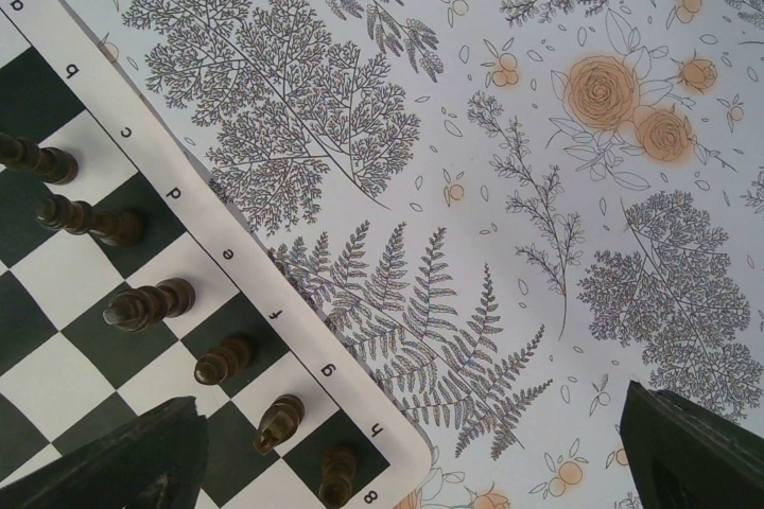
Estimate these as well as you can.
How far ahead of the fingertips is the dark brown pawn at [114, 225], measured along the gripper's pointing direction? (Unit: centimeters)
About 10.8 cm.
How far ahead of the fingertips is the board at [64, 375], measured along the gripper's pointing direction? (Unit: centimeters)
About 9.0 cm.
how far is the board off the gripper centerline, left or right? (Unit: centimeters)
Left 16.7 cm.
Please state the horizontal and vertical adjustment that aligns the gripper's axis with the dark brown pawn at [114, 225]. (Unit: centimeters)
Left 13.6 cm, up 0.0 cm.
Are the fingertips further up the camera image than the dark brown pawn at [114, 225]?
No.
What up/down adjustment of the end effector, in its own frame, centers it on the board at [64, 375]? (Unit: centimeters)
Down 6.7 cm.
